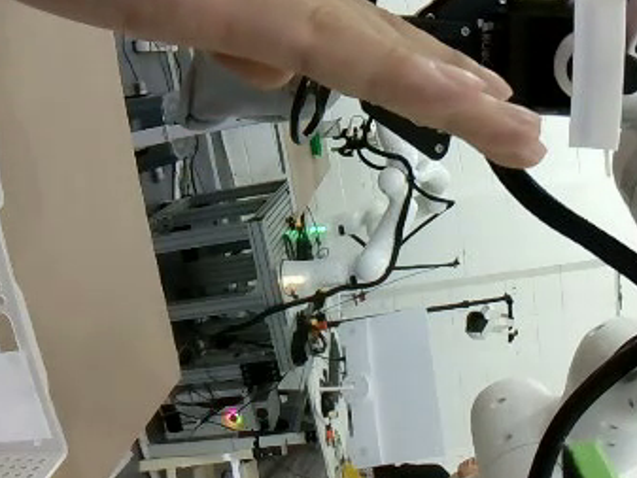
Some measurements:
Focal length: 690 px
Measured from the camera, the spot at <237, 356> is 2.93 m away.
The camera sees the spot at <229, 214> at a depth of 2.64 m.
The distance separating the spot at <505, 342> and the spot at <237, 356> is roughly 1.87 m.
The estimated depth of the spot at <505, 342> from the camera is 4.04 m.
